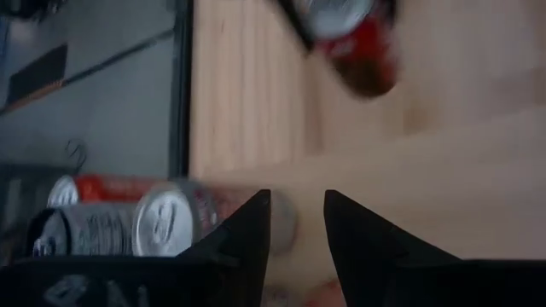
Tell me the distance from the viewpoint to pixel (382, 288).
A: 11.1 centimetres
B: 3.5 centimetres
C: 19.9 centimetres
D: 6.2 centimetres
D: 6.2 centimetres
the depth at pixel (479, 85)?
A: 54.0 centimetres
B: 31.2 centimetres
B: 31.2 centimetres
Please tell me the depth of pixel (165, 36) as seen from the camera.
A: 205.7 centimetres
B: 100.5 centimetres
A: 205.7 centimetres
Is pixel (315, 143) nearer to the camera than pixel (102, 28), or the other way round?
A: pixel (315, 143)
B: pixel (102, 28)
A: pixel (315, 143)
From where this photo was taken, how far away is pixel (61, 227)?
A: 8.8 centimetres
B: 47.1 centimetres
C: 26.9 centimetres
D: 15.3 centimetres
D: 15.3 centimetres
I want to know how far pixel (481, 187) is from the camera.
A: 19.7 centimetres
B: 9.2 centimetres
A: 19.7 centimetres
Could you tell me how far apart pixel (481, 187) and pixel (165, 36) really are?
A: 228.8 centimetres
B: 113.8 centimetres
A: 228.8 centimetres
